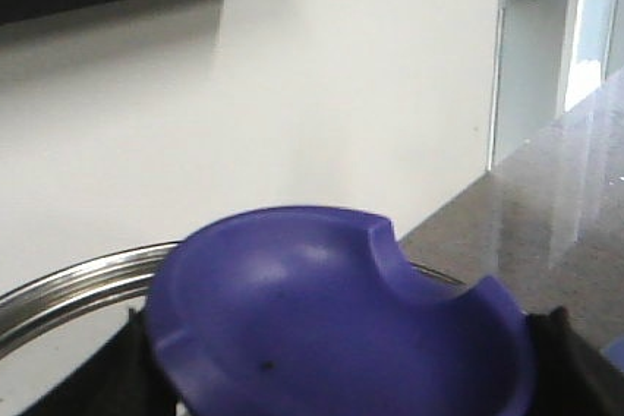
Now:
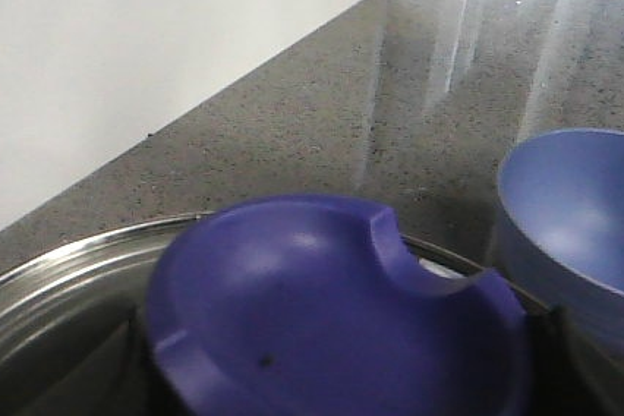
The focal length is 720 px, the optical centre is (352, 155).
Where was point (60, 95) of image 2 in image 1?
hidden
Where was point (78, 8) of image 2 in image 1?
hidden
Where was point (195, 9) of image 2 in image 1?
hidden
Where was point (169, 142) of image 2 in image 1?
hidden
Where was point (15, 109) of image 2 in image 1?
hidden
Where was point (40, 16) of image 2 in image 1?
hidden
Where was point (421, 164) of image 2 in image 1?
hidden
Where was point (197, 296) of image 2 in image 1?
on the gripper
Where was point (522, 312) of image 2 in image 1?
on the gripper
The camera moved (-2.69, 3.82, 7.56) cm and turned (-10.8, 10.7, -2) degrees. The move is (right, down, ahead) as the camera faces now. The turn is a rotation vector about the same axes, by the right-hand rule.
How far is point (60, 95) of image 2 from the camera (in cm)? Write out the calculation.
Same point in image 1: hidden, so can't triangulate
Depth by eye ≈ 40.8 cm
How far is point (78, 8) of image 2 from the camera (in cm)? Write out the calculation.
Same point in image 1: hidden, so can't triangulate
Depth by eye ≈ 39.5 cm
